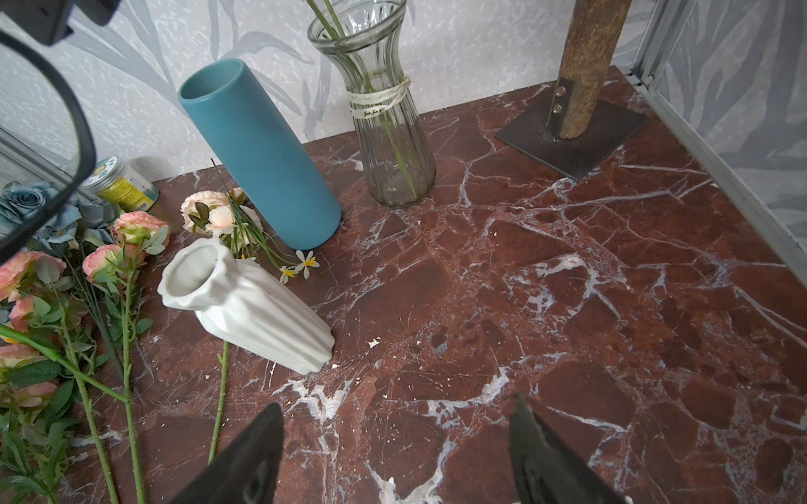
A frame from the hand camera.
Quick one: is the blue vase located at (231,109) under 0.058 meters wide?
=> nope
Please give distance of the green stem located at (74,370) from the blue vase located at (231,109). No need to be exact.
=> 16 inches
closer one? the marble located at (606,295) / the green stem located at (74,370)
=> the marble
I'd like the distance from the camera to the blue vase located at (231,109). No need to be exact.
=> 10 inches
